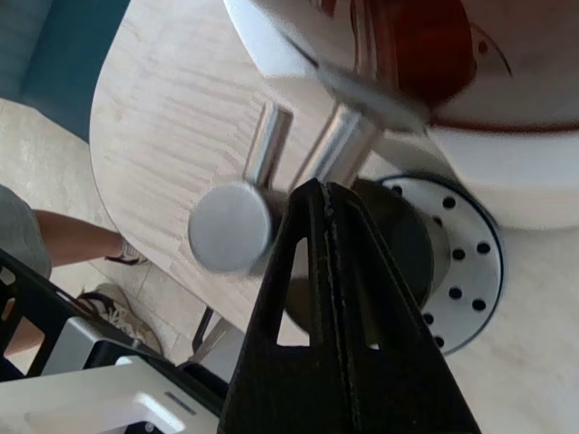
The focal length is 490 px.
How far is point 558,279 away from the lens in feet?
1.033

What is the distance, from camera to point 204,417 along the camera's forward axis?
474mm

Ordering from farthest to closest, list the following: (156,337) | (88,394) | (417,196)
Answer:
1. (156,337)
2. (88,394)
3. (417,196)

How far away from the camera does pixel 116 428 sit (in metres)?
0.428

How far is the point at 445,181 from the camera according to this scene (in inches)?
12.05

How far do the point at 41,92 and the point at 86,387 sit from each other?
33.30 inches

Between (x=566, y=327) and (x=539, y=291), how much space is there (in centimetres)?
2.6

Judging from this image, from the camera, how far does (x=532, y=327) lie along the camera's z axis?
1.047 ft

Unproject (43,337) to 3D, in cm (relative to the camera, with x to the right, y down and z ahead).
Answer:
(-31.6, 15.4, 61.1)

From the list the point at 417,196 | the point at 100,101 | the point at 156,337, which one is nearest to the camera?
the point at 417,196

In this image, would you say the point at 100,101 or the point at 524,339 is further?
the point at 100,101

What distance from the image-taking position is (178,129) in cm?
46.4

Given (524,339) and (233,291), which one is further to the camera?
(233,291)

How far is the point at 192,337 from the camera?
1.322 meters

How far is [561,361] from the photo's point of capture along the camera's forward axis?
1.019ft

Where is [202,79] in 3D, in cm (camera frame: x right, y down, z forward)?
(-8.3, -12.9, 45.7)

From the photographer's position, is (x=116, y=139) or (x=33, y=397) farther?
(x=116, y=139)

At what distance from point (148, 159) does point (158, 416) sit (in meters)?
0.245

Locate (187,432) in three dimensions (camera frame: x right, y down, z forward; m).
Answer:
(-0.091, 0.191, 0.428)

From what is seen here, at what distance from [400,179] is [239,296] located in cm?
17.6

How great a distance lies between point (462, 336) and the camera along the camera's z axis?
29.5 cm

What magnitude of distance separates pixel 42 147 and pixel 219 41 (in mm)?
1487

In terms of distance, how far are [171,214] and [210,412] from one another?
0.207 m
